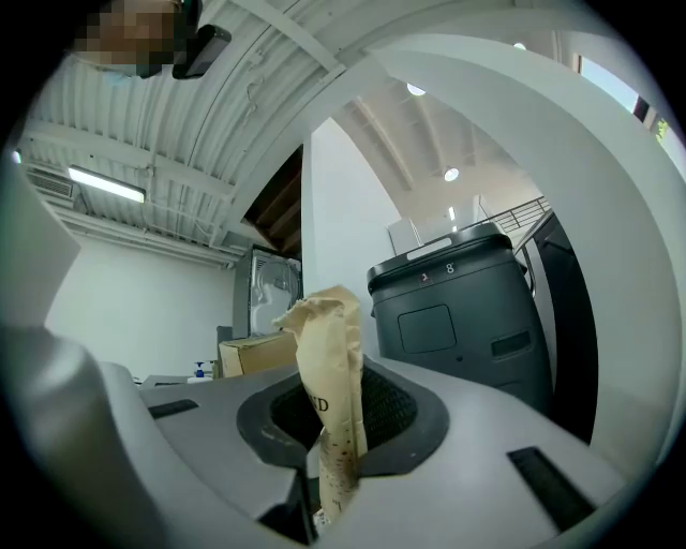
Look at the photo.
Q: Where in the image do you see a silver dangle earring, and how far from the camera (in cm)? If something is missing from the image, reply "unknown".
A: unknown
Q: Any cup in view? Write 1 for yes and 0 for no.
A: 0
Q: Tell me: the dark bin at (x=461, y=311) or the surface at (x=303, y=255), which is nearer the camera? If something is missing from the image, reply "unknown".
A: The dark bin at (x=461, y=311).
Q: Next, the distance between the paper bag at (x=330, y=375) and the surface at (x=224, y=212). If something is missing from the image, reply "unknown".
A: 242.0 centimeters.
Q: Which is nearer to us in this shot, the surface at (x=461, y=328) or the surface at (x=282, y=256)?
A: The surface at (x=461, y=328).
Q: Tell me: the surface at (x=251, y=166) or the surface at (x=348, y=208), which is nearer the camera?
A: The surface at (x=348, y=208).
